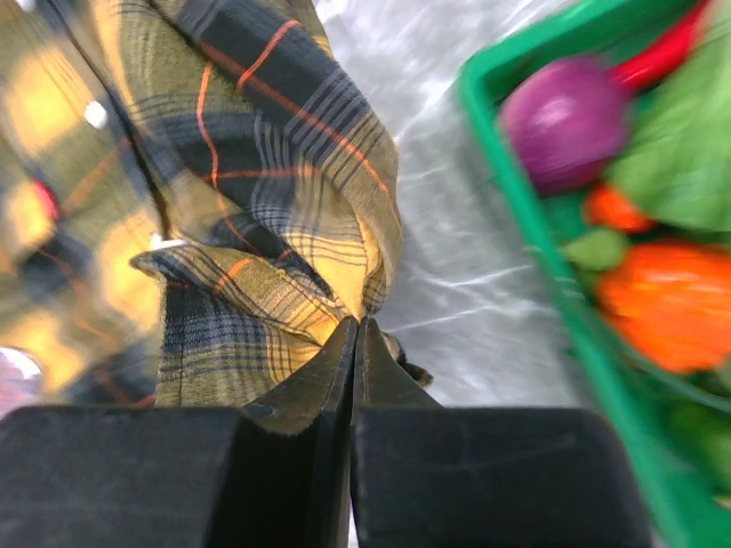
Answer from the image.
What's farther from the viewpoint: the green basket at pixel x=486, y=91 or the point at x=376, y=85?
the point at x=376, y=85
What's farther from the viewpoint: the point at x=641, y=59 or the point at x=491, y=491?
the point at x=641, y=59
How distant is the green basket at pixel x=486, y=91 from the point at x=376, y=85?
about 8.2 centimetres
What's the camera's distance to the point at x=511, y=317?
about 30.7 centimetres
